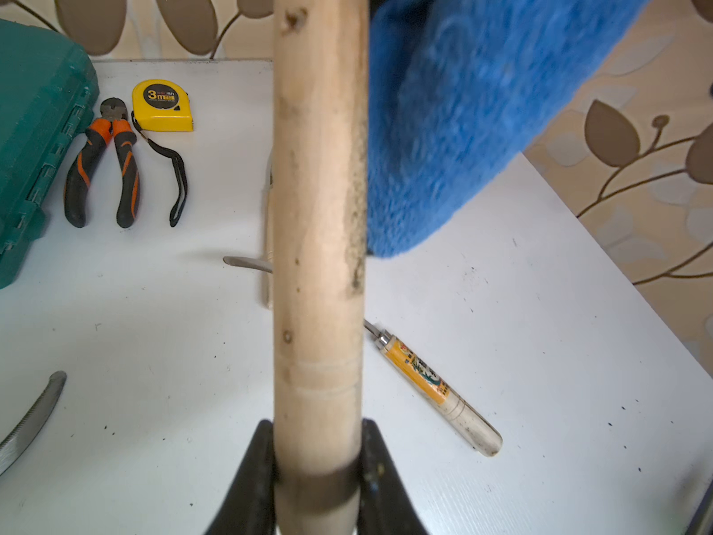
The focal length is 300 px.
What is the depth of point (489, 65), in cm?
6.3
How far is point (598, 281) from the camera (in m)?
0.429
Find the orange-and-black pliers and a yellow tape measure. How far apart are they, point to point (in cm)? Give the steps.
Orange-and-black pliers: pixel (112, 125), depth ≈ 30.6 cm
Yellow tape measure: pixel (159, 99), depth ≈ 32.4 cm
Gap across the image ≈ 5.3 cm
Depth gap = 32.4 − 30.6 = 1.8 cm
Straight-line distance = √(gap across the image² + depth gap²) = √(5.3² + 1.8²) = 5.6 cm
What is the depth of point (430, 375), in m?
0.275
